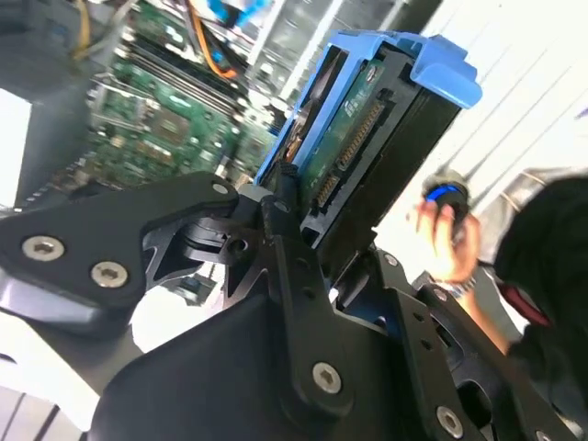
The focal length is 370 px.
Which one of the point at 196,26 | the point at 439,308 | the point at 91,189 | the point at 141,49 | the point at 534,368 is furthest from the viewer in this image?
the point at 534,368

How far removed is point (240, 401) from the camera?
61 millimetres

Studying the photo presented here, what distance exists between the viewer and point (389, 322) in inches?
3.77

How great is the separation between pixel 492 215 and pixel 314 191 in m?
0.782

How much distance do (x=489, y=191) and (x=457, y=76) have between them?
49.7 cm

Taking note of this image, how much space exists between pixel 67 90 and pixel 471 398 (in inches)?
17.18

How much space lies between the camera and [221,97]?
1.455ft

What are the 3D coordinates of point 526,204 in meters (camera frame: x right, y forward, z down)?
(0.494, 0.760, -0.030)

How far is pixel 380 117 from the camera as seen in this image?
0.107 metres

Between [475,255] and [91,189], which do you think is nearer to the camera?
[91,189]

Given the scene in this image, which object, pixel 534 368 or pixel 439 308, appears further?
pixel 534 368

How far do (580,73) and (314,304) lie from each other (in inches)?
21.04

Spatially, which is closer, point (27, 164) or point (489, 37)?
point (27, 164)

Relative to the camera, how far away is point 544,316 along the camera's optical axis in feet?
2.729

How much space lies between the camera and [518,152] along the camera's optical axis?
0.494 meters

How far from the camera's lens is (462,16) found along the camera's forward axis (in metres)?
0.411

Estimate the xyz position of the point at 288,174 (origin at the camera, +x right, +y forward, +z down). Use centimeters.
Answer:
(-0.1, 14.7, -1.8)

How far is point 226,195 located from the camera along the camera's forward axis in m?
0.109

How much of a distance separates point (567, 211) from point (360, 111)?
0.794 meters

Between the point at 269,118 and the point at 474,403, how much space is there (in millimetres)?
412

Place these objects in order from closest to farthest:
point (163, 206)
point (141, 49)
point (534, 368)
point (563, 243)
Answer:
point (163, 206), point (141, 49), point (534, 368), point (563, 243)

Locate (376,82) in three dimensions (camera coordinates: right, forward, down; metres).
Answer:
(0.025, 0.108, -0.040)

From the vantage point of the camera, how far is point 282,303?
0.075m
